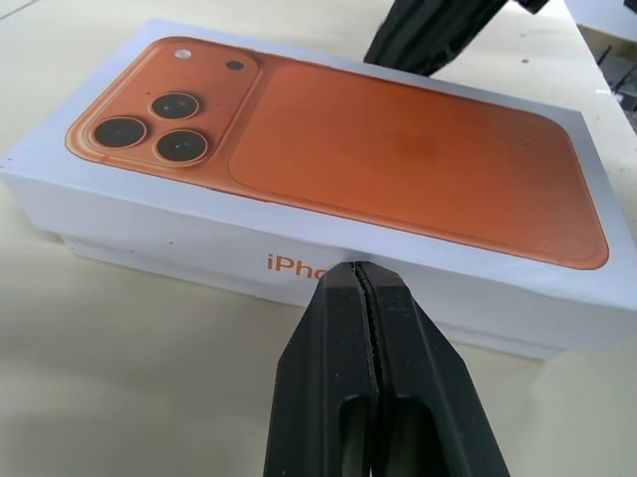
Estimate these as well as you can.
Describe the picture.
Black gripper fingers are at a white iPhone box with an orange phone pictured on its lid, on a pale surface.
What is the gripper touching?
a white iPhone box
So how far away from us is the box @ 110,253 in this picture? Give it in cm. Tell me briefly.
Looks like 13.0 cm.
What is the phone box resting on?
a pale, cream-coloured surface
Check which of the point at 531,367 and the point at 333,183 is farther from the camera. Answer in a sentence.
That would be the point at 531,367.
